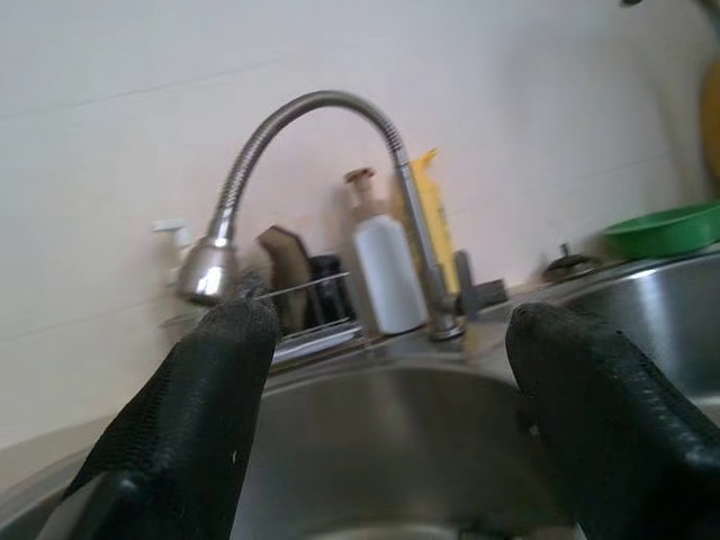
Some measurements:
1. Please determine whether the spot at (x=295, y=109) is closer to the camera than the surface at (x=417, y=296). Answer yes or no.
Yes
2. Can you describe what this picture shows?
A gripper with two dark fingers is held over a stainless steel sink with a curved flexible tap, a white pump bottle, a wire rack and a green round item nearby, against a pale wall.
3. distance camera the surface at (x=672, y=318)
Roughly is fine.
508 millimeters
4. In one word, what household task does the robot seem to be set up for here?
Dishwashing
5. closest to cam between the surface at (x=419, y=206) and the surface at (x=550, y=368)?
The surface at (x=550, y=368)
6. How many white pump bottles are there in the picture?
Just one
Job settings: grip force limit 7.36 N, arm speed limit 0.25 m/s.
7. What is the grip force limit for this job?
The grip force limit is 7.36 N.
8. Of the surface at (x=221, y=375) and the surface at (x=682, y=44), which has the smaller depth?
The surface at (x=221, y=375)
